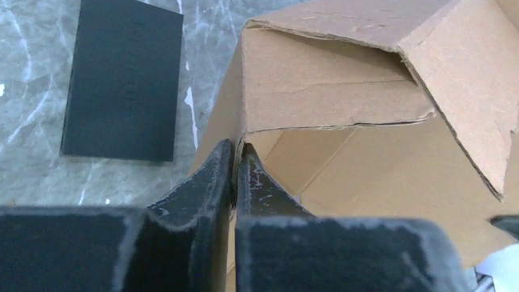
1. Annotating this image, I draw a line starting at the black rectangle at pixel 121,101 and ending at the gripper. Does it head right or left?
Right
2. If a marble started at the box at pixel 378,97 and rolled straight toward the right edge of the photo, would it cross the photo's centre line?
No
